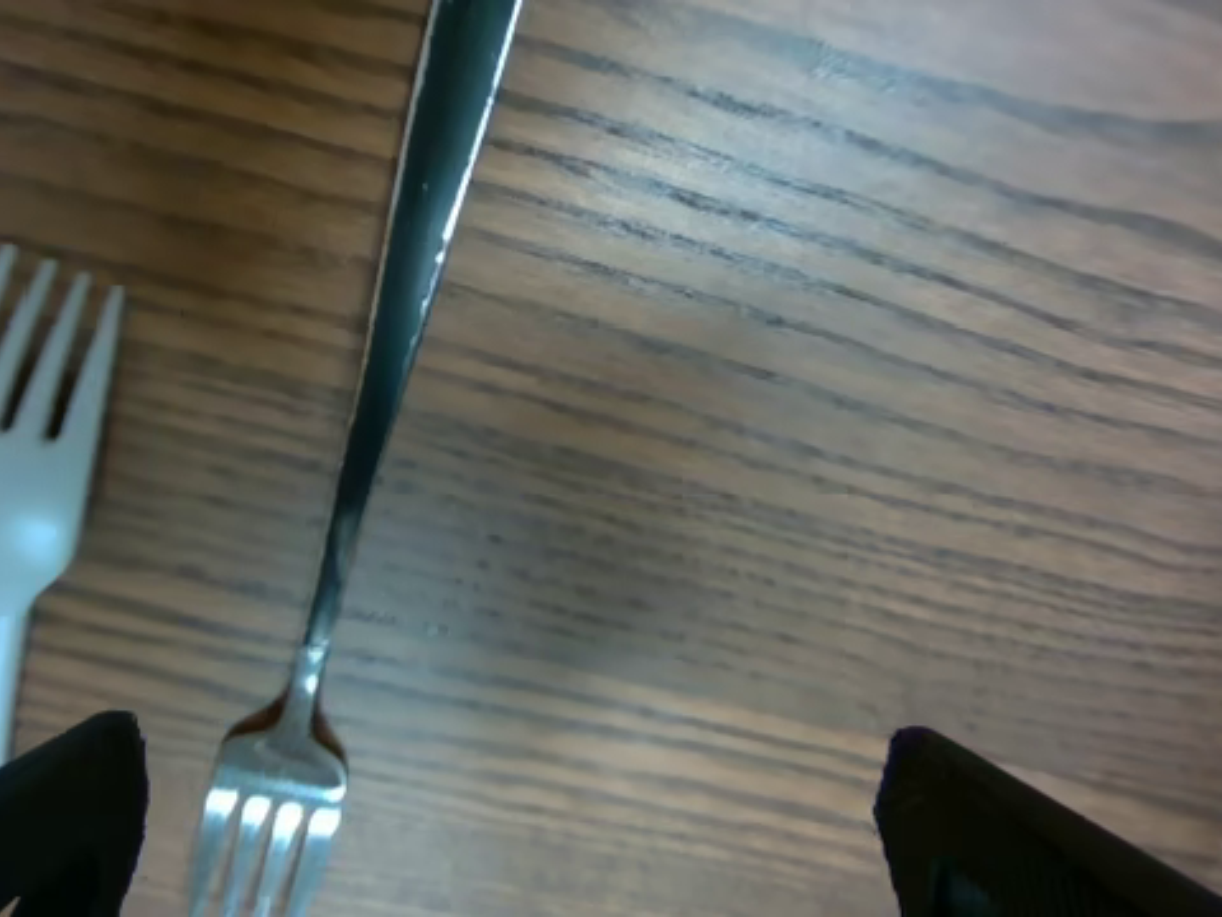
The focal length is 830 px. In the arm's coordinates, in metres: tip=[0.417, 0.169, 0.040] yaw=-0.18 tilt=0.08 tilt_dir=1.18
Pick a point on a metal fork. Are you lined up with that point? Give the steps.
Metal fork: pixel (367, 459)
Going straight down, the gripper lands at: (507, 556)
Offset right in the picture ≈ -0.023 m
Offset up in the picture ≈ 0.018 m
Picture right, in the arm's axes = (cos(yaw), sin(yaw)) = (cos(-0.18), sin(-0.18)) = (0.984, -0.179)
Picture up, in the arm's axes = (-sin(yaw), cos(yaw)) = (0.179, 0.984)
Move = offset right × picture right + offset up × picture up = -0.023 × (0.984, -0.179) + 0.018 × (0.179, 0.984) = (-0.019, 0.022) m
Target = tip + move = (0.417, 0.169) + (-0.019, 0.022) = (0.398, 0.191) m
Distance to move = √((-0.019)² + 0.022²) = 0.029 m
Lined up (within 0.02 m)? 0.029 ≥ 0.02, so no
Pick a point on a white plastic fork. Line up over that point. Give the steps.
White plastic fork: pixel (1, 520)
Going straight down, the gripper lands at: (507, 556)
Offset right in the picture ≈ -0.076 m
Offset up in the picture ≈ 0.013 m
Picture right, in the arm's axes = (cos(yaw), sin(yaw)) = (cos(-0.18), sin(-0.18)) = (0.984, -0.179)
Picture up, in the arm's axes = (-sin(yaw), cos(yaw)) = (0.179, 0.984)
Move = offset right × picture right + offset up × picture up = -0.076 × (0.984, -0.179) + 0.013 × (0.179, 0.984) = (-0.072, 0.026) m
Target = tip + move = (0.417, 0.169) + (-0.072, 0.026) = (0.345, 0.195) m
Distance to move = √((-0.072)² + 0.026²) = 0.077 m
Lined up already (within 0.02 m)? 0.077 ≥ 0.02, so no
